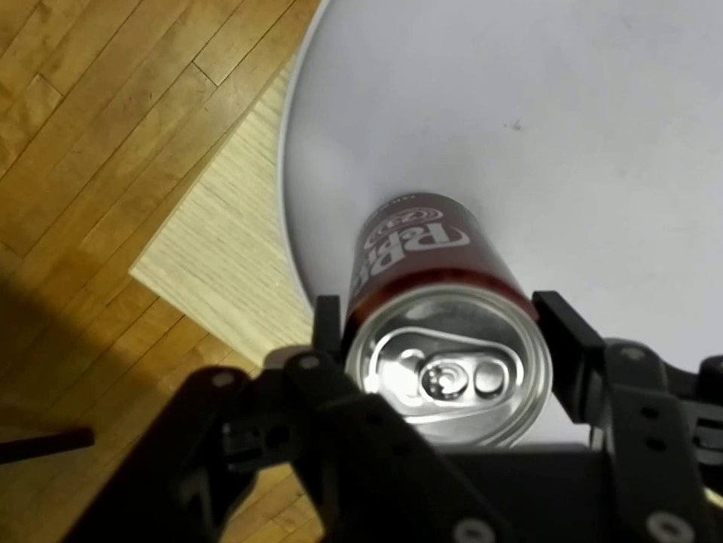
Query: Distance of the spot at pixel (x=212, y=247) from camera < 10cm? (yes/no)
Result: no
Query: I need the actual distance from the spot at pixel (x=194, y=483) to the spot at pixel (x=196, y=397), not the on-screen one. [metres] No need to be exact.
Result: I get 0.02m.
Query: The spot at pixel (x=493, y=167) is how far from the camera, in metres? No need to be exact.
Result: That's 0.23m.
